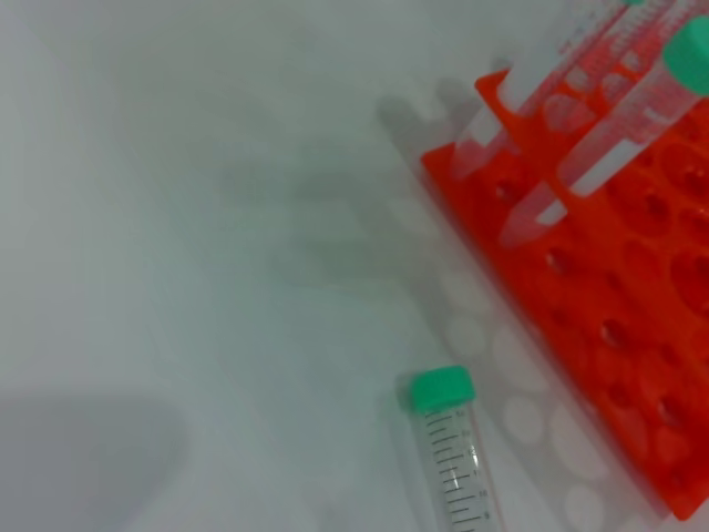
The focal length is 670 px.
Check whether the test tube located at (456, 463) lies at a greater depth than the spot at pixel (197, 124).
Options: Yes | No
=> No
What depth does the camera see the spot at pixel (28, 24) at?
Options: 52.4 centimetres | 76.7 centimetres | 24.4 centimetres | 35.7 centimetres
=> 24.4 centimetres
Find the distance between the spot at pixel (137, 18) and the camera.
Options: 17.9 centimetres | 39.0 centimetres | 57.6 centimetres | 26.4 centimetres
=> 26.4 centimetres
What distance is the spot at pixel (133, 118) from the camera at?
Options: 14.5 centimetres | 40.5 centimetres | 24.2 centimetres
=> 24.2 centimetres
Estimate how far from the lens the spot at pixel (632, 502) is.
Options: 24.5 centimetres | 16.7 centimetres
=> 24.5 centimetres
